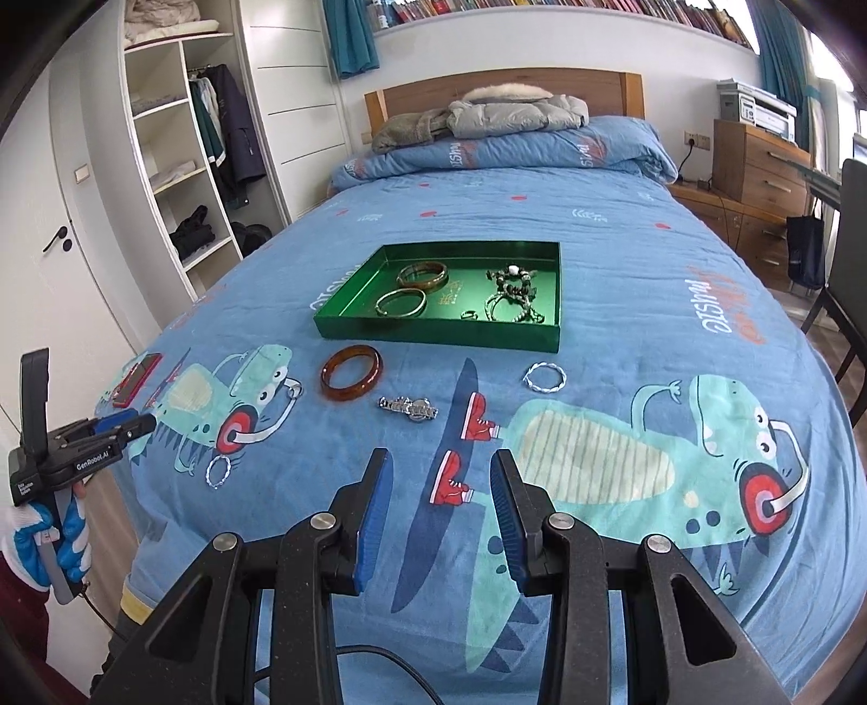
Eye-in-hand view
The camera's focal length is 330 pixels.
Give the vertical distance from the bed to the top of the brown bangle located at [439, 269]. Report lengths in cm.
1.6 cm
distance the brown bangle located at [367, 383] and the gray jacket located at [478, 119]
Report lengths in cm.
131.8 cm
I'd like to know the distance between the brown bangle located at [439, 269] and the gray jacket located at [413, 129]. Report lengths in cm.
116.1 cm
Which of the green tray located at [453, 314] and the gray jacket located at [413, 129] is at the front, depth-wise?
The green tray
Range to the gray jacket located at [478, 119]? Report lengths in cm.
109.8 cm
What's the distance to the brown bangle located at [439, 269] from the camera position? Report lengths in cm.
50.3 cm
